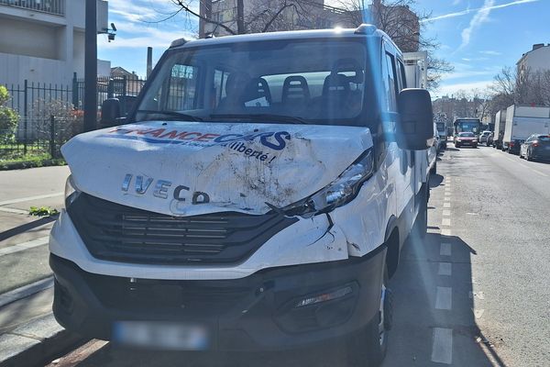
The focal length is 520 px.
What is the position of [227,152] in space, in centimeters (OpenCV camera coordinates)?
(-28, -18, 306)

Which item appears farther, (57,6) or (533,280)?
(57,6)

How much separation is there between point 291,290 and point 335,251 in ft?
1.05

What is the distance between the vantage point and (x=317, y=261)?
2807mm

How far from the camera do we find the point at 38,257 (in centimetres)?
570

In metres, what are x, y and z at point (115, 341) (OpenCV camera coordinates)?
(-0.90, 0.89, 2.94)

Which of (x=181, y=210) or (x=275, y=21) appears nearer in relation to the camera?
(x=181, y=210)

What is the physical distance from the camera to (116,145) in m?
3.34

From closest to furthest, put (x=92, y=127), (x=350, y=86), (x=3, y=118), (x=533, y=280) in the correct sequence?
(x=350, y=86), (x=533, y=280), (x=92, y=127), (x=3, y=118)

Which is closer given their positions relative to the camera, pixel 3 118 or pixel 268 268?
pixel 268 268

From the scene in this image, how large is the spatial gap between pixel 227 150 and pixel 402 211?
194 cm

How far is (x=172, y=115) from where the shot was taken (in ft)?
13.8

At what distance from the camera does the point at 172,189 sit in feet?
9.66

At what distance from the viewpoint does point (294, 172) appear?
2.96m

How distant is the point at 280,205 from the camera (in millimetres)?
2871

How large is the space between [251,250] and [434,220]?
24.8 ft

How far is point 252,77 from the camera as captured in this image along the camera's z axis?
4258mm

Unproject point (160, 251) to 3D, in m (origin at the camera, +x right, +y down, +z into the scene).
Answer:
(-0.63, 0.38, 2.89)

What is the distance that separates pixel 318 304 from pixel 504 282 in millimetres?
3814

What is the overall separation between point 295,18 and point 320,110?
13.7m

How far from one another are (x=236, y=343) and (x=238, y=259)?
45 cm

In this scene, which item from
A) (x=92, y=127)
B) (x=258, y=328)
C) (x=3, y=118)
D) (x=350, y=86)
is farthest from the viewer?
(x=3, y=118)

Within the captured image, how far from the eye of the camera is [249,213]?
285 cm
